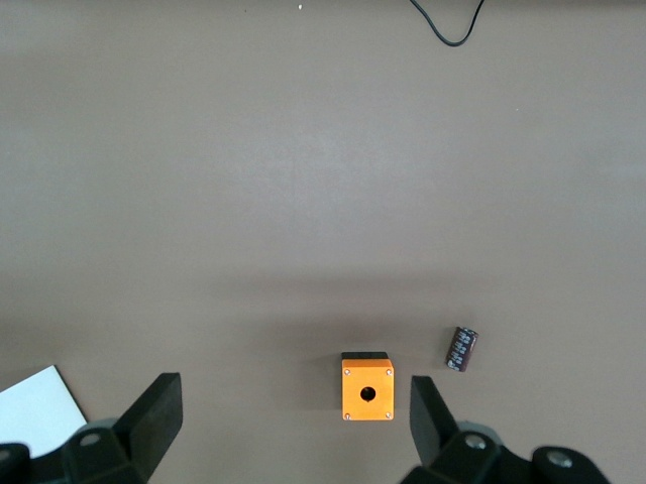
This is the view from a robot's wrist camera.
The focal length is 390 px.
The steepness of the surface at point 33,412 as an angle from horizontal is 89 degrees.
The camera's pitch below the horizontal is 85 degrees.
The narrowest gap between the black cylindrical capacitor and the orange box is 3.5 inches.
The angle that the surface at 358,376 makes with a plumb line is 86 degrees.
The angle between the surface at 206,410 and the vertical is 90 degrees.
